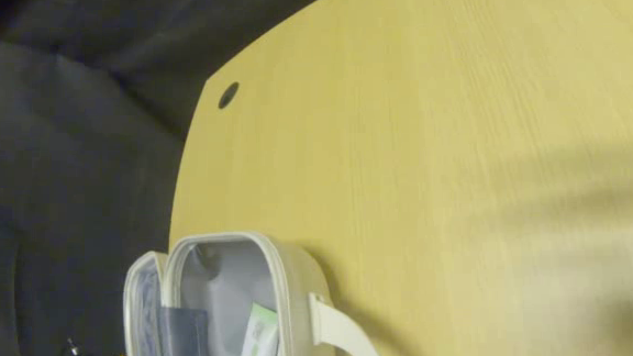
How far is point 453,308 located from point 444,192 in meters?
0.09

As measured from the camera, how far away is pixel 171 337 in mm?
318

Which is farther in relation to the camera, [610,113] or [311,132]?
[311,132]

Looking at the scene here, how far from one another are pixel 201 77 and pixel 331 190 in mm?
756

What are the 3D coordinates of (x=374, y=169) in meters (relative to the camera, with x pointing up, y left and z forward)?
(0.008, -0.047, 0.289)

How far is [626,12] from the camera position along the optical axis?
0.19m

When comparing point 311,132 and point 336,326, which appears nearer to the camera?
point 336,326

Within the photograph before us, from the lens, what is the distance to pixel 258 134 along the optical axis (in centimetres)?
45.5

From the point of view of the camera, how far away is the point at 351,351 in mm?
193

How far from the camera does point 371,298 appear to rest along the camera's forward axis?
0.798ft

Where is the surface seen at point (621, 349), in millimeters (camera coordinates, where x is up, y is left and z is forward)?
(-99, -155, 110)

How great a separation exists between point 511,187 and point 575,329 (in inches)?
4.33

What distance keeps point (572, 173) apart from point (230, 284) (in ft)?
1.12

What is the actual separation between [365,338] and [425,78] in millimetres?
243

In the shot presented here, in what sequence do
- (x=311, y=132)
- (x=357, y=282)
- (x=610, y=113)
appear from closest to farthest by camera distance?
(x=610, y=113), (x=357, y=282), (x=311, y=132)

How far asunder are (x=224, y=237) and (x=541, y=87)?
0.29m

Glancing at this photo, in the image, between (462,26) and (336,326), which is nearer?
(336,326)

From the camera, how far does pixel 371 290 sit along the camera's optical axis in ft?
0.81

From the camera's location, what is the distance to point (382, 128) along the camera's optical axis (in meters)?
0.30

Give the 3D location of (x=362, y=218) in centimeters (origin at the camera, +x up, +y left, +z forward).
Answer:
(-3.6, -3.7, 27.9)

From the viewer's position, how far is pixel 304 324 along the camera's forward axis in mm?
211

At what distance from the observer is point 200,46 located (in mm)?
790

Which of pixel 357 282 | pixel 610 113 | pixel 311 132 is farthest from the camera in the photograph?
pixel 311 132
